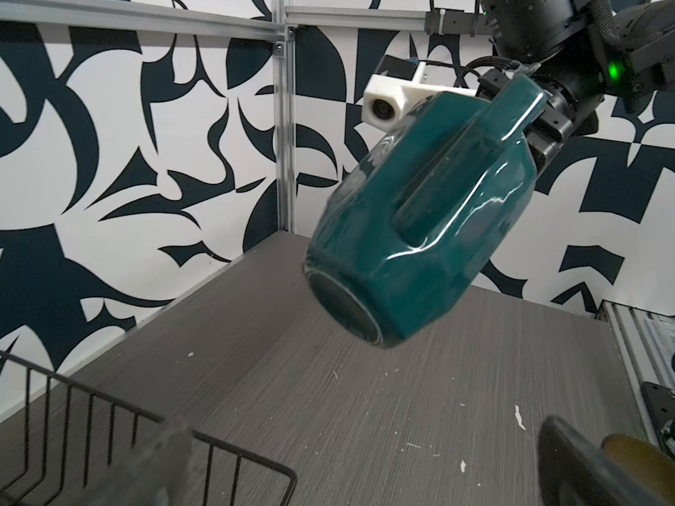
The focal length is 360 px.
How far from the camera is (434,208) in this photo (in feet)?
0.459

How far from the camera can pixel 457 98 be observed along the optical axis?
0.165 m

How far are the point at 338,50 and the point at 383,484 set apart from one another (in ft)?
2.392

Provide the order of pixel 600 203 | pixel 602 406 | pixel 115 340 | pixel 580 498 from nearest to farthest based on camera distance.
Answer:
pixel 580 498 → pixel 602 406 → pixel 115 340 → pixel 600 203

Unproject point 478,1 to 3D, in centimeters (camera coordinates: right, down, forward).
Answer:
(24.6, -40.9, 59.4)

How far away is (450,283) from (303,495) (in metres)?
0.333

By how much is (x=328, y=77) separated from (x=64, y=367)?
679 mm

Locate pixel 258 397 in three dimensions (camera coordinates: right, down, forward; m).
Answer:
(-0.101, 0.177, 0.484)

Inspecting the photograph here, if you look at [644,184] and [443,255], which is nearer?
[443,255]

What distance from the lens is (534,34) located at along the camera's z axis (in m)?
0.239

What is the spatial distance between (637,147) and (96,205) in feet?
2.846

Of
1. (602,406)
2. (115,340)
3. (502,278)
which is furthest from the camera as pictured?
(502,278)

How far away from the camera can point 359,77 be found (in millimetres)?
748

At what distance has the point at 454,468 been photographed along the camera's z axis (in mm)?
414

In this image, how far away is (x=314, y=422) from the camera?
1.498 ft

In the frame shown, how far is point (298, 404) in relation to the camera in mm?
478

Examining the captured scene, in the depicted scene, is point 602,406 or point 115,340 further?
point 115,340

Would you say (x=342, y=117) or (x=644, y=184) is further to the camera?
(x=342, y=117)

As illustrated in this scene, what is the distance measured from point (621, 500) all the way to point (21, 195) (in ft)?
1.921

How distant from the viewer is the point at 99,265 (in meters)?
0.557

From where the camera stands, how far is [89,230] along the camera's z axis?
1.742 ft

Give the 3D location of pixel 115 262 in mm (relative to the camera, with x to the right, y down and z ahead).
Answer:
(-342, 12, 578)

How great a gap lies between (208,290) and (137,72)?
352 mm
